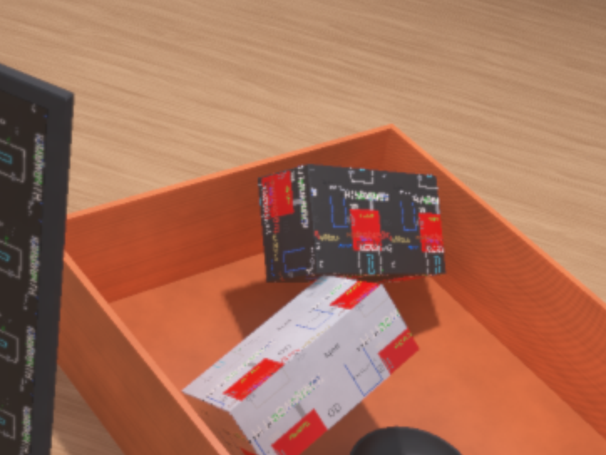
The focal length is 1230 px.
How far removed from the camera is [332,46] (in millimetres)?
1609

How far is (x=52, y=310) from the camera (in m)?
0.636

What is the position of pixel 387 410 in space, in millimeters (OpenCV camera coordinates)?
(76, 164, 1102)

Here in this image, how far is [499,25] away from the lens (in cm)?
173.4

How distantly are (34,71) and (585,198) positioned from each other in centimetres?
65.6

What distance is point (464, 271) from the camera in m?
1.218

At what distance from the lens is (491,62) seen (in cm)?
164.6

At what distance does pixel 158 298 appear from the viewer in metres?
1.165

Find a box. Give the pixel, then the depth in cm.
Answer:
(302,372), 95.4 cm

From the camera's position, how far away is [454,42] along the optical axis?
5.488 feet

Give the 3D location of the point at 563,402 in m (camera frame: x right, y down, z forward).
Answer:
(0.242, 0.163, 1.151)

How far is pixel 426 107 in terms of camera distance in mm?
1528
